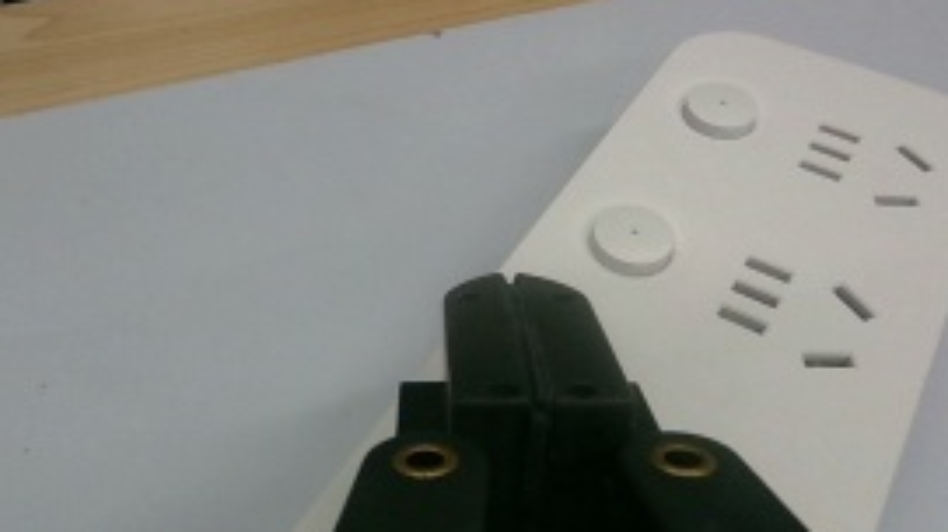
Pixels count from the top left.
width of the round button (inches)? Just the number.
0.6

